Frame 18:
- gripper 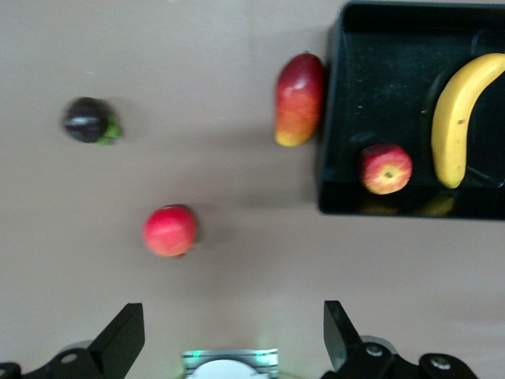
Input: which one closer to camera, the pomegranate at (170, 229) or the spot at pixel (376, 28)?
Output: the spot at pixel (376, 28)
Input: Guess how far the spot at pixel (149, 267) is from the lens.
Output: 22.0 inches
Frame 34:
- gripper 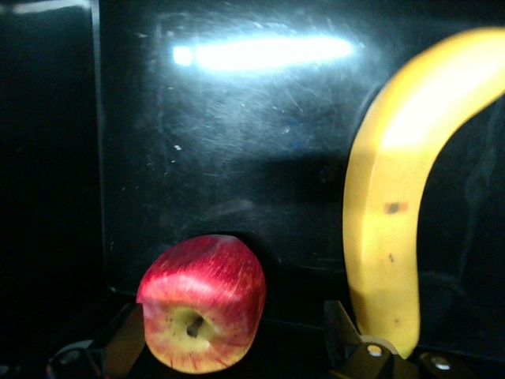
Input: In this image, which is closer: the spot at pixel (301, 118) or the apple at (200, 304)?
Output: the apple at (200, 304)
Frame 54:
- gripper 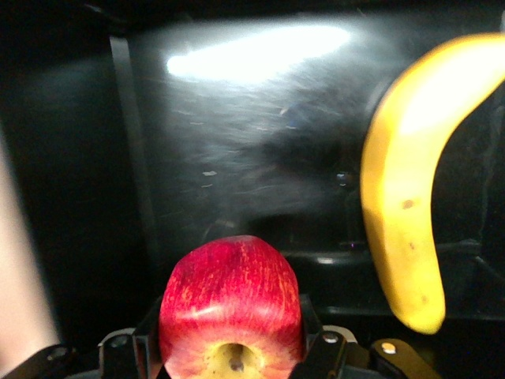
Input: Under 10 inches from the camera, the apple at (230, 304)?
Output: yep
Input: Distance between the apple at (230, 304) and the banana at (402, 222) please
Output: 4.6 inches
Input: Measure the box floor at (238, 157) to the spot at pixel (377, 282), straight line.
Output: 5.7 inches
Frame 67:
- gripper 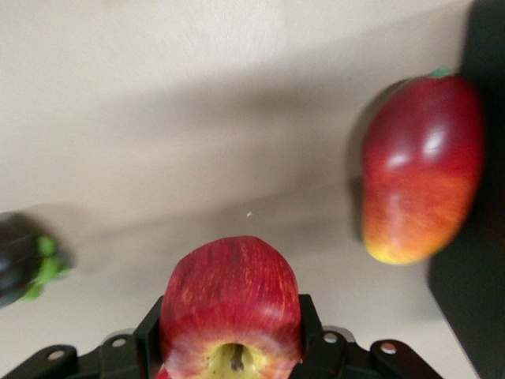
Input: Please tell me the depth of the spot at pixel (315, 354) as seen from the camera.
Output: 4.0 inches
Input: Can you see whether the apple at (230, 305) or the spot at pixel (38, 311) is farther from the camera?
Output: the spot at pixel (38, 311)
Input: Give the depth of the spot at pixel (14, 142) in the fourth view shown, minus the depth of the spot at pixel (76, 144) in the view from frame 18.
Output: -10.1 inches
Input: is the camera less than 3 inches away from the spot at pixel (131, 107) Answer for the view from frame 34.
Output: nope
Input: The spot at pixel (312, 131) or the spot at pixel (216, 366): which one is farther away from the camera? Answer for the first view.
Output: the spot at pixel (216, 366)
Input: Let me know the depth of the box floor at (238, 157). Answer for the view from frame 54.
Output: 8.6 inches
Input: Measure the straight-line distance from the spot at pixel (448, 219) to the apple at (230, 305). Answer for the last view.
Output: 5.3 inches
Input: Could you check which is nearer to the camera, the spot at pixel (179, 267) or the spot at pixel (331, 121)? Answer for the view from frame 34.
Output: the spot at pixel (179, 267)
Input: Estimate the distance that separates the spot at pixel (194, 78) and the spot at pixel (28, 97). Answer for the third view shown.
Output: 3.8 inches
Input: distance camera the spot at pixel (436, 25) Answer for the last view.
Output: 7.1 inches
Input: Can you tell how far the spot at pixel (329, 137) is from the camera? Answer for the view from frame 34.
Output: 7.1 inches
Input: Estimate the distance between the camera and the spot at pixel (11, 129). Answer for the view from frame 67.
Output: 8.2 inches
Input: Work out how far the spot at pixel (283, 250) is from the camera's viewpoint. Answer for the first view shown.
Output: 21.1 inches
